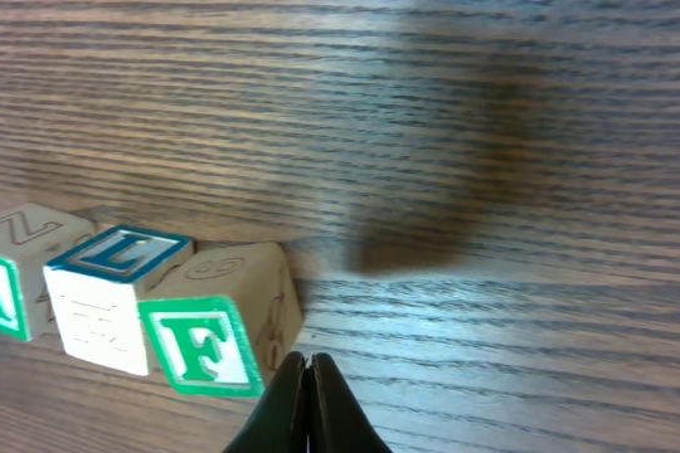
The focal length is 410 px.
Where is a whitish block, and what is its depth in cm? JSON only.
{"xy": [106, 272], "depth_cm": 10.8}
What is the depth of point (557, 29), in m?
0.08
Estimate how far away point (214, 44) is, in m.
0.10
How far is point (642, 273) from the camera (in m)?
0.09
